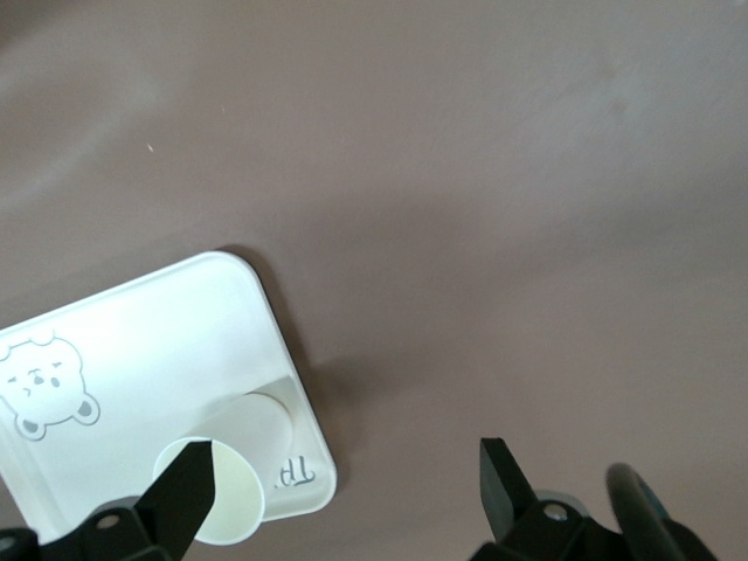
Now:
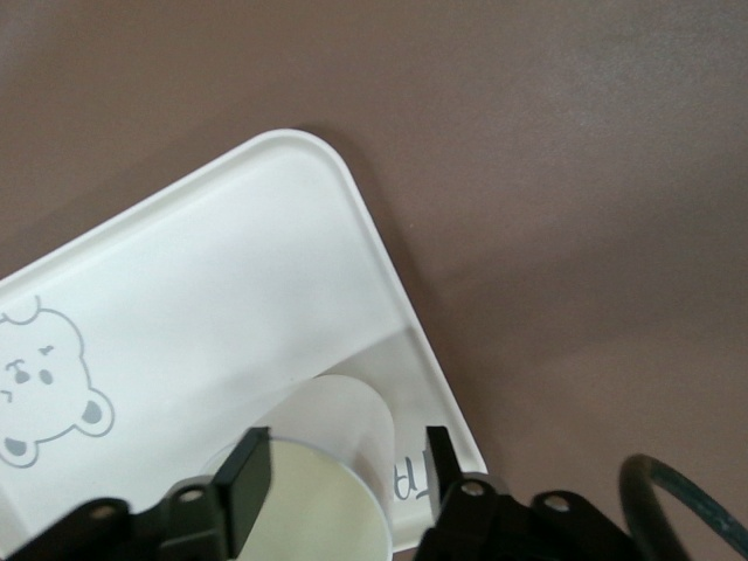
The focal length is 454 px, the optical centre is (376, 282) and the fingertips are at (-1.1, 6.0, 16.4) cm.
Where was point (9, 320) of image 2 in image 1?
[33, 342]
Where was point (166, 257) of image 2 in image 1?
[140, 315]
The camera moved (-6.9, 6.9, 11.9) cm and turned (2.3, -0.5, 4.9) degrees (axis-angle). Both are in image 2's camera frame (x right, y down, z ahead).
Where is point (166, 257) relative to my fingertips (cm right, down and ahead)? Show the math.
Match in image 1: (140, 315)
Lens distortion: small
Without the rotation = (140, 315) rotated by (-2.3, 0.5, -4.9) degrees = (148, 353)
Disparity in y = 353 - 257 = 96 px
Pixels from centre = 353 - 282 = 71 px
Depth = (focal length · move down - pixels from centre · move ahead) / disparity = (454 · 6.9 - 71 · 11.9) / 96 = (3132.6 - 844.9) / 96 = 2287.7 / 96 = 23.8 cm
Right of the camera = (x - centre x) · depth / focal length = (166 - 376) · 23.8 / 454 = -11.0 cm
Down from the camera = (y - centre y) · depth / focal length = (257 - 282) · 23.8 / 454 = -1.3 cm
From the fingertips = (right, down, depth) - fingertips = (-11.0, -1.3, 23.8) - (-1.1, 6.0, 16.4) = (-9.9, -7.3, 7.4) cm
Between the fingers? no
